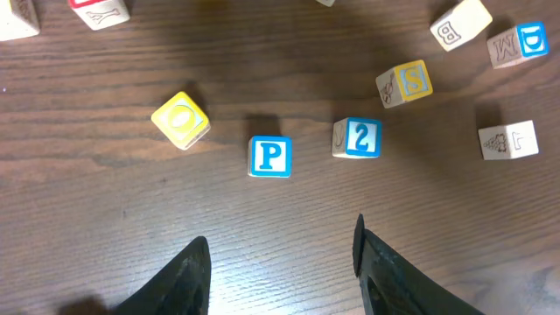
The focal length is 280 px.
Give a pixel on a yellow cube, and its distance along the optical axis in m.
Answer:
(180,118), 0.199 m

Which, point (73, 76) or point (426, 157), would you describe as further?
point (426, 157)

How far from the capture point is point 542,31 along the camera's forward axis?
0.853 ft

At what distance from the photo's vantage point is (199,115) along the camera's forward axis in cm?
20.2

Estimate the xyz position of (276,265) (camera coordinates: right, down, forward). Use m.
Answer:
(-0.001, 0.091, 0.236)

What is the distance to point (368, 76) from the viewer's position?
26.0cm

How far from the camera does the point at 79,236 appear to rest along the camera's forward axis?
0.692ft

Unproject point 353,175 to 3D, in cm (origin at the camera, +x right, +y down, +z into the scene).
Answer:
(6.8, 1.7, 25.2)

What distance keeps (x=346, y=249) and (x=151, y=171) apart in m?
0.17

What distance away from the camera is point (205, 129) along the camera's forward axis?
0.695 ft

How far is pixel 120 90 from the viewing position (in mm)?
221

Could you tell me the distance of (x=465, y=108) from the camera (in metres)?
0.28

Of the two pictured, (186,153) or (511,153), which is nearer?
(186,153)

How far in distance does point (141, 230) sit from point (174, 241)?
0.087ft

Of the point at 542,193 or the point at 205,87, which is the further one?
the point at 542,193

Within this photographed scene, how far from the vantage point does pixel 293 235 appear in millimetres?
240

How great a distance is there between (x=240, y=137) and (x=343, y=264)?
0.14 metres

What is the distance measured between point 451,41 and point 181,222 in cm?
29.1
